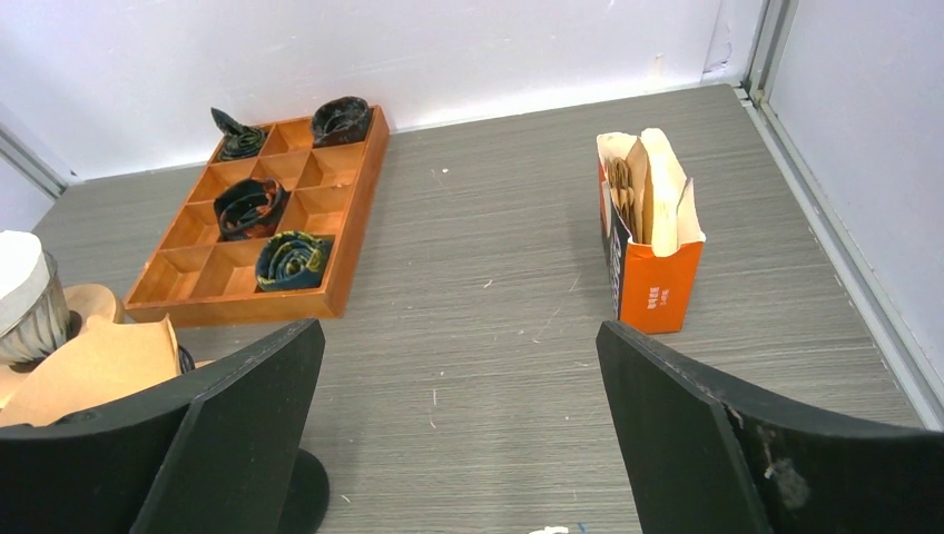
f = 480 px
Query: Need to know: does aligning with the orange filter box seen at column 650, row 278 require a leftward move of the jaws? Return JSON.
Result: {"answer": false}
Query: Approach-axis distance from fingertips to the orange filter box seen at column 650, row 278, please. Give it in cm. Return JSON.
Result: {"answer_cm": 15.4}
